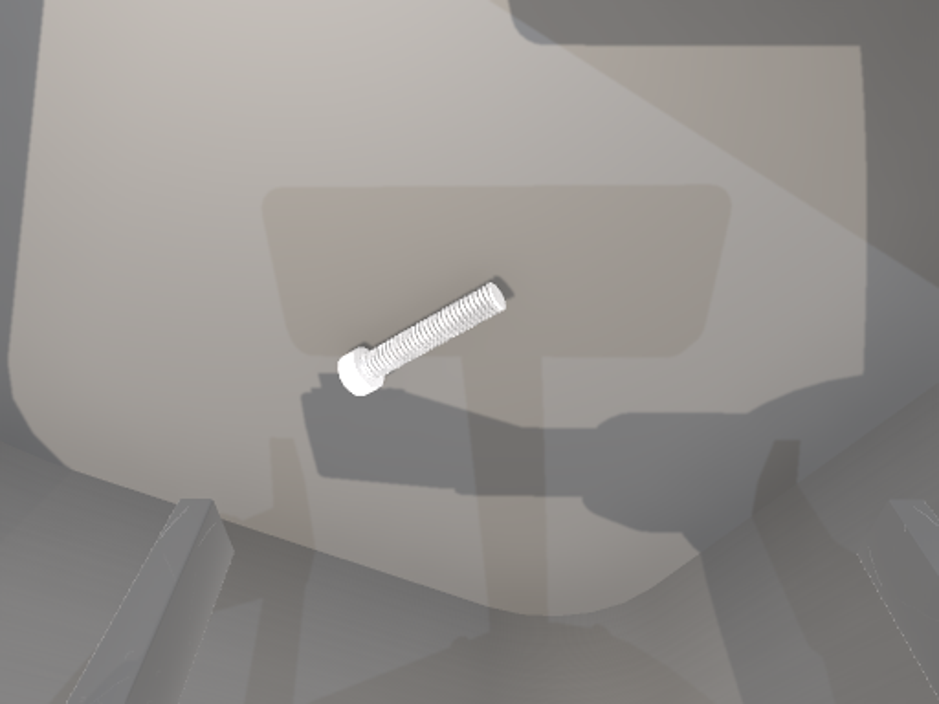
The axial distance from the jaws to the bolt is 32 mm.
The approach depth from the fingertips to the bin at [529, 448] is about 40 mm.
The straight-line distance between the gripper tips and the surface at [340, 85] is 78 mm.
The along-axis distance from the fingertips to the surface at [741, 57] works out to 37 mm.
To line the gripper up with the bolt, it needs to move 23 mm left.
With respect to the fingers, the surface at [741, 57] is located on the right.
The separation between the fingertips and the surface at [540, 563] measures 81 mm.
